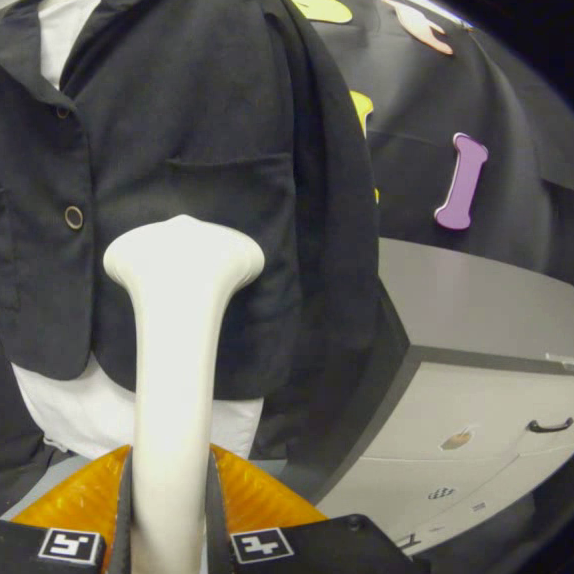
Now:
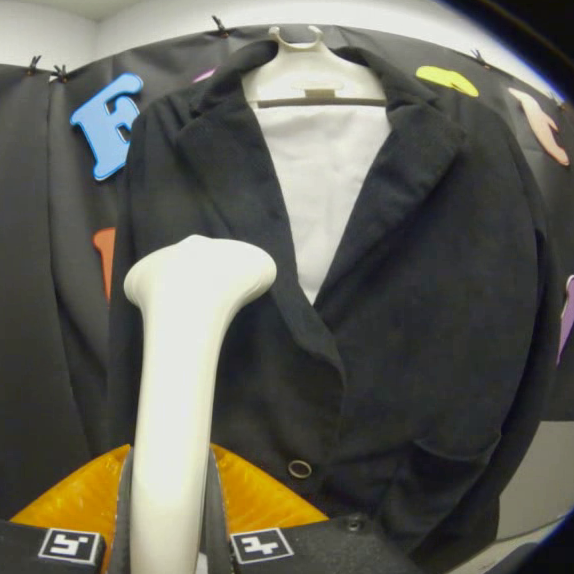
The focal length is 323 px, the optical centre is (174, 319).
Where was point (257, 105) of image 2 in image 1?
[43, 8]
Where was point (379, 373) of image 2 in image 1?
[106, 117]
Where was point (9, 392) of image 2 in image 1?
out of view
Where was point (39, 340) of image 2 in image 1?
out of view
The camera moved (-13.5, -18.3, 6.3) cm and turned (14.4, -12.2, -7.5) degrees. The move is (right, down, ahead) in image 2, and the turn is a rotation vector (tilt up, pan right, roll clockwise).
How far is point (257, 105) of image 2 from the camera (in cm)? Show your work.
Match in image 1: (43, 8)
Lens distortion: too large to triangulate
Estimated depth ≈ 22.3 cm
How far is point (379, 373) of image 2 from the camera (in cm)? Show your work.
Match in image 1: (106, 117)
Lens distortion: too large to triangulate
Estimated depth ≈ 19.9 cm
